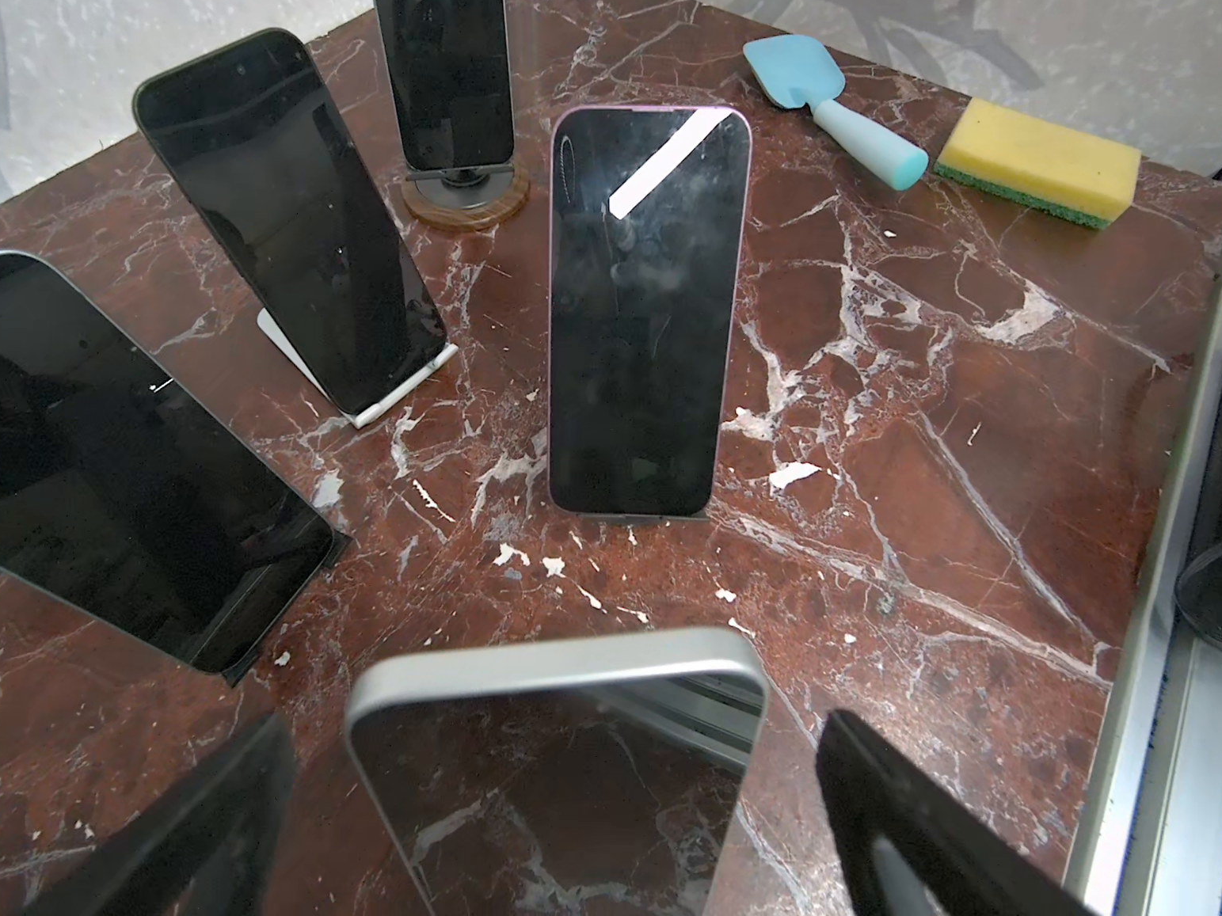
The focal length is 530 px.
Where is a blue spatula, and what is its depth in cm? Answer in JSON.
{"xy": [793, 66], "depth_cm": 45.0}
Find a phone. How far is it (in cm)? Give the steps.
Pixel: (651, 169)
Endpoints: (551, 308), (733, 312)
Apparent size = sqrt((733 - 551)^2 + (312 - 308)^2) = 182 px
Physical size ≈ 7.0 cm
Distance from the camera = focal length * physical size / apparent size = 530 * 7.0 / 182 = 20.4 cm
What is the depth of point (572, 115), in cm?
18.7
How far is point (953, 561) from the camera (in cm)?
25.6
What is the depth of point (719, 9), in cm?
52.7
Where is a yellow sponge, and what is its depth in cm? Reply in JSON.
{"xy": [1068, 172], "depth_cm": 36.3}
